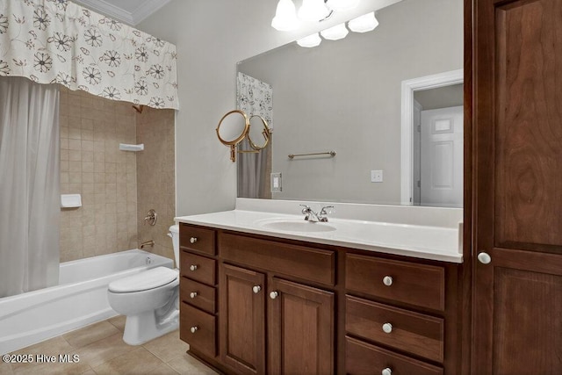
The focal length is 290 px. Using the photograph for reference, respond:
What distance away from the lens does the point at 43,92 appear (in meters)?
1.99

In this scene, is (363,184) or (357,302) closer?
(357,302)

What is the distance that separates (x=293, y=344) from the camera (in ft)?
3.92

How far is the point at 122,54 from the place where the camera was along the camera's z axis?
2182 millimetres

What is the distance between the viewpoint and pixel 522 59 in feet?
2.47

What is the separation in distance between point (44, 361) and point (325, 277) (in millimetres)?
1842

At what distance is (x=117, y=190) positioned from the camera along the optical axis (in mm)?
3012

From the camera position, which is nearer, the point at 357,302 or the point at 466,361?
the point at 466,361

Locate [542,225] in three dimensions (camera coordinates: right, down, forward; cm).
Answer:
(68, 10, 74)

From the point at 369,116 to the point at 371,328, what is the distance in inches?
41.6

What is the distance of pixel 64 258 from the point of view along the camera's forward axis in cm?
264

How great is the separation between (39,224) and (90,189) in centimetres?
83

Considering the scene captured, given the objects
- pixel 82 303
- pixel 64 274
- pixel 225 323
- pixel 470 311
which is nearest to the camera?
pixel 470 311

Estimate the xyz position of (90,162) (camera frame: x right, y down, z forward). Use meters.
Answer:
(-1.88, -0.24, 2.82)

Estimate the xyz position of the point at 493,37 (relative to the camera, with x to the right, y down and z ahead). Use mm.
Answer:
(584, -412, 783)

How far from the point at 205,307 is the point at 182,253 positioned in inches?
13.4

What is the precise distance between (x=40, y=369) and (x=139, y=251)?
148 centimetres

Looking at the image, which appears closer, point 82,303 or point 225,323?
point 225,323

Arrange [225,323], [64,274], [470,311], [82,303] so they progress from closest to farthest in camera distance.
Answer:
[470,311], [225,323], [82,303], [64,274]

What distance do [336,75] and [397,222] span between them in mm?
898

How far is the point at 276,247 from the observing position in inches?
48.7

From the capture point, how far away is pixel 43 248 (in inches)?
81.4

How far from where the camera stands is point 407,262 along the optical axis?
3.00 ft
